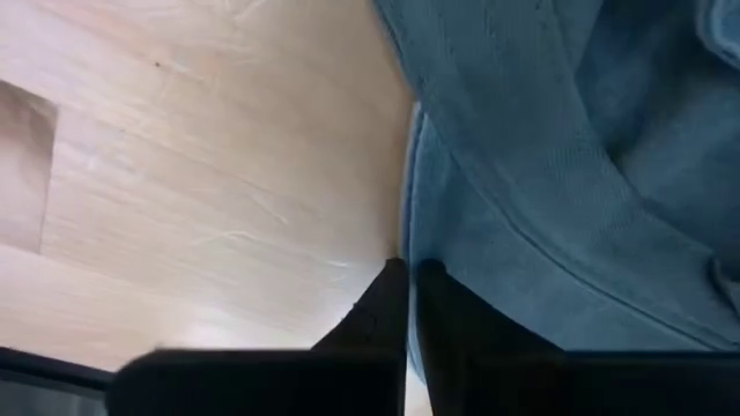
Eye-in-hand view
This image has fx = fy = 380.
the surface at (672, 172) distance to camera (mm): 97
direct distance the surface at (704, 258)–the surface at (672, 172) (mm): 36
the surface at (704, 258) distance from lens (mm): 112
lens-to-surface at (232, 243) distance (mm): 107
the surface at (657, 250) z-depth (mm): 111
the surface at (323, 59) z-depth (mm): 85
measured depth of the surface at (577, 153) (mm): 95
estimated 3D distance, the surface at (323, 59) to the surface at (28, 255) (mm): 101
